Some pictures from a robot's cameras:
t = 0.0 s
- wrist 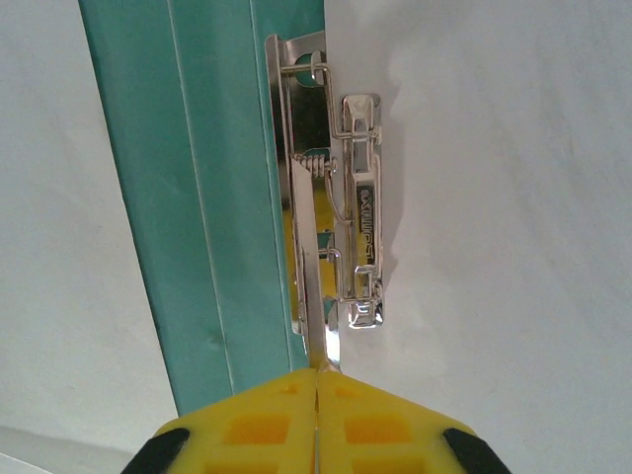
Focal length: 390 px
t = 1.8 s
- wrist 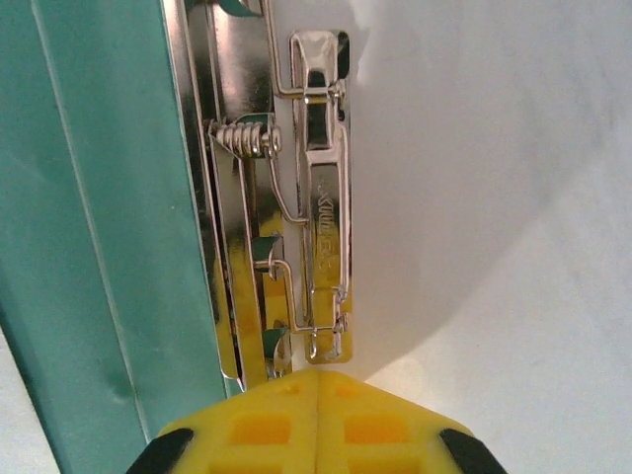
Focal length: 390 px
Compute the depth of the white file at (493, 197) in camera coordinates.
8.4 centimeters
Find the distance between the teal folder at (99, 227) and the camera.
7.4 centimeters
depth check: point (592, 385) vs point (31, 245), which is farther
Point (592, 385)
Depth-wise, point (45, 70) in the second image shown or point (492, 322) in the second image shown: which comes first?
Point (45, 70) in the second image shown
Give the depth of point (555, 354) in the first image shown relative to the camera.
13.2 centimeters
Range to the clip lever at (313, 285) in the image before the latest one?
11.0 centimeters
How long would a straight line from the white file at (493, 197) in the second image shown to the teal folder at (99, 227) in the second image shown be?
8.1 centimeters
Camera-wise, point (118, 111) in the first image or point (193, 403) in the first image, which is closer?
Point (118, 111) in the first image
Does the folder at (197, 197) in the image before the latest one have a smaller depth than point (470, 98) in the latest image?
No
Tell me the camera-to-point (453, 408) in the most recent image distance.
10.2 centimeters
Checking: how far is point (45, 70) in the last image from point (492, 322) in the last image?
10.6 centimeters
